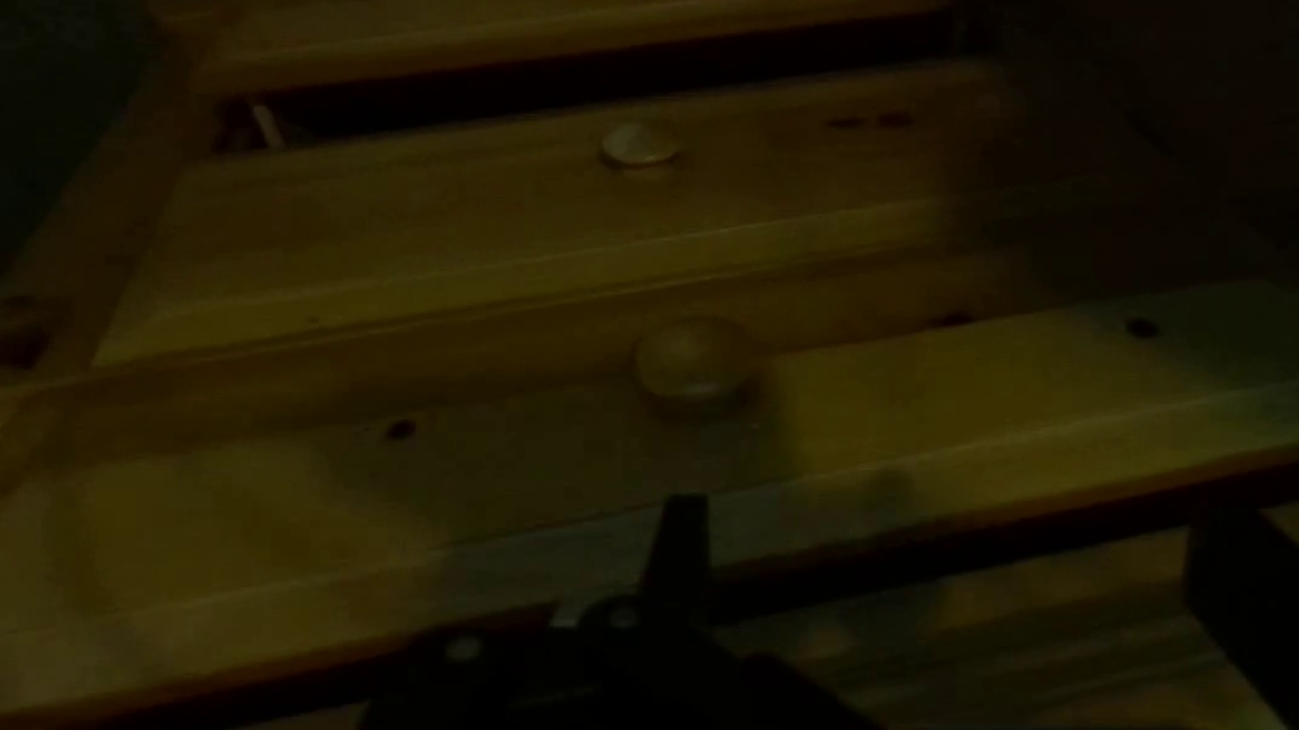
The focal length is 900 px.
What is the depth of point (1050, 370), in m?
0.341
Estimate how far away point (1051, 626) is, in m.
0.280
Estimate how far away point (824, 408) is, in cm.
32.9
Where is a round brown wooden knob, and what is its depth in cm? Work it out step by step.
Location: (695, 357)
Opposite edges: (634, 366), (761, 366)
Span in the image = 761 − 634 = 127 px
Physical span ≈ 4.6 cm
Distance from the camera = focal length × physical span / span in the image = 900 × 4.6 / 127 = 32.6 cm
